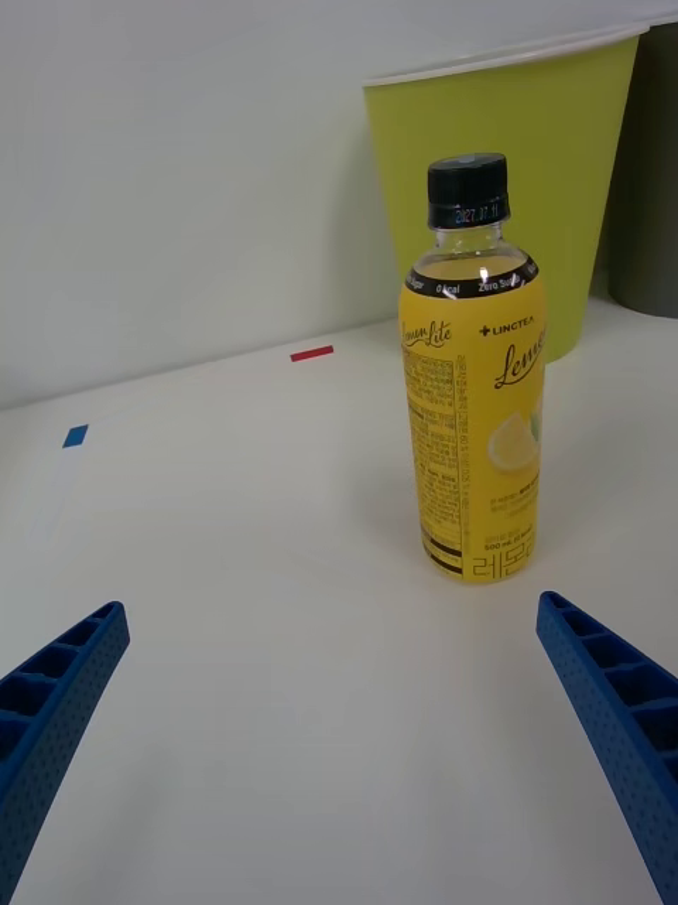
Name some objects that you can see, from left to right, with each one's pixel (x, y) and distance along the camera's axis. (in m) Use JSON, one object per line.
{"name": "blue tape piece", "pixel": [76, 436], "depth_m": 0.536}
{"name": "red tape piece", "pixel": [298, 357], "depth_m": 0.592}
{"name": "yellow drink bottle", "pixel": [472, 308], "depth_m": 0.214}
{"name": "green paper cup", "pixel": [555, 109], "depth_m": 0.356}
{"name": "dark gray cup", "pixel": [643, 201], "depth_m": 0.483}

